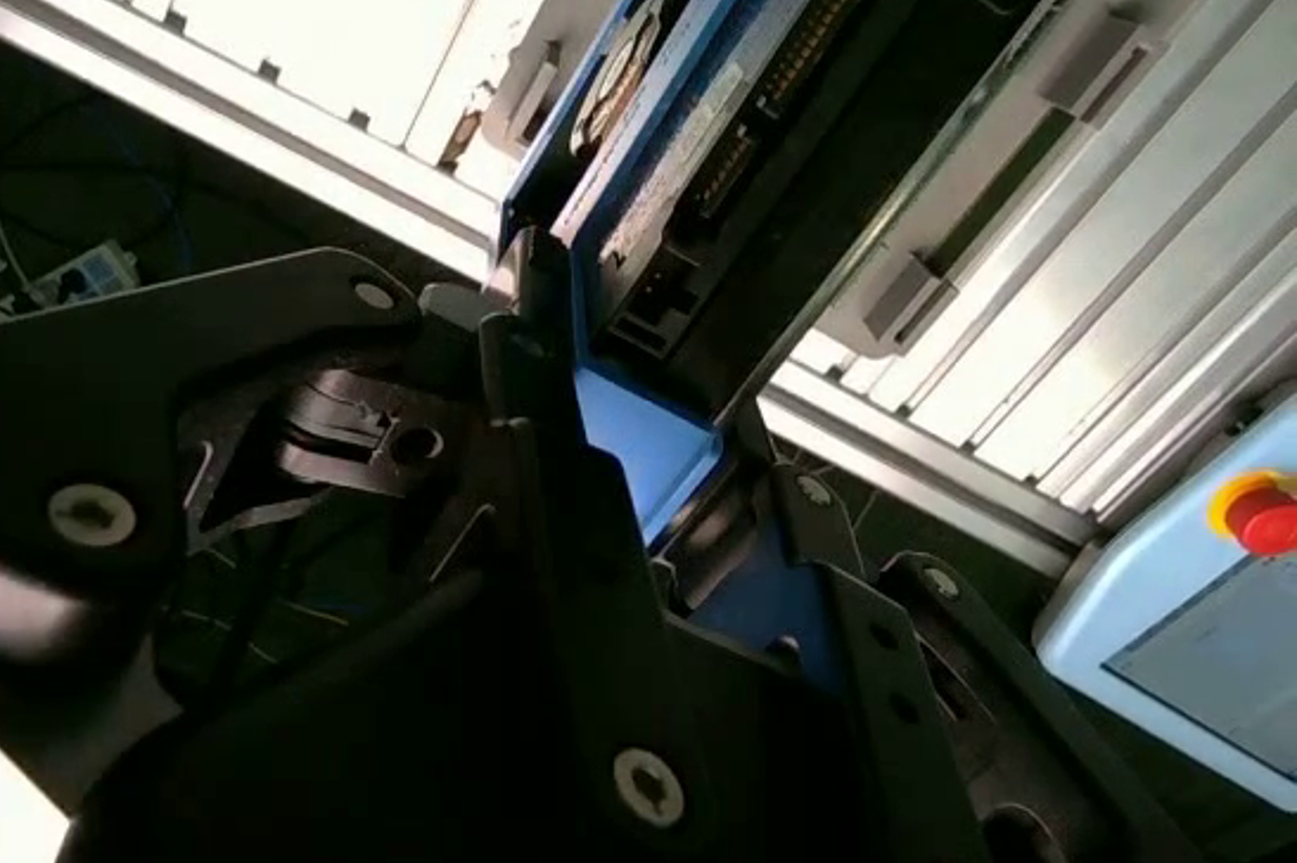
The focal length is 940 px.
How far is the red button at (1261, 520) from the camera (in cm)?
41.1
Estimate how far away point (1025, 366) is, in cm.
42.8
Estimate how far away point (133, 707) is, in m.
0.069
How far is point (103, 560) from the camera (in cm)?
6.6
